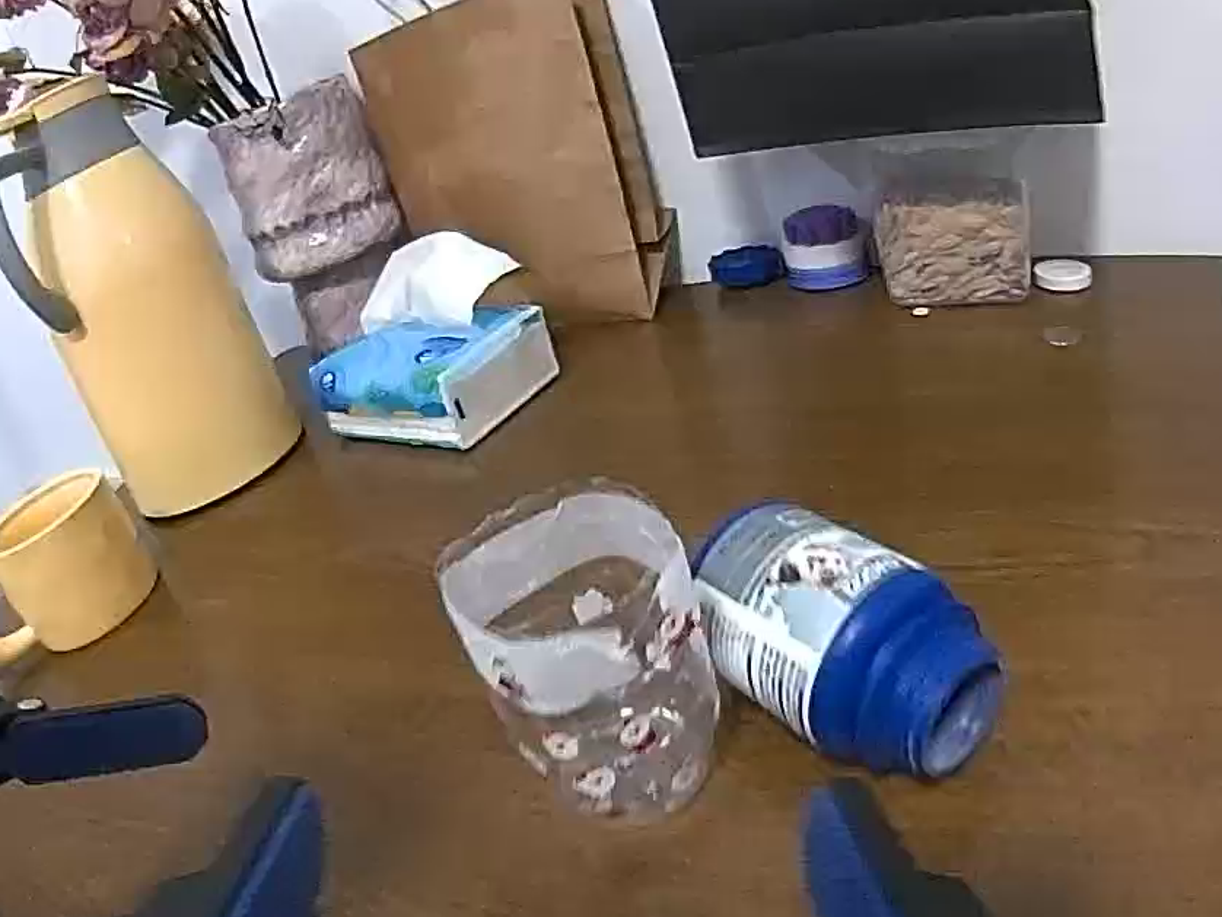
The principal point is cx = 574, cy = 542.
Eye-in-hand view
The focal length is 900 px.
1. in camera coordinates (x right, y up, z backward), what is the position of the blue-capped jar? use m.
[0.076, -0.022, -0.237]
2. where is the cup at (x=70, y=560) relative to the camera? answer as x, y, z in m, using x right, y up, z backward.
[-0.282, -0.004, -0.459]
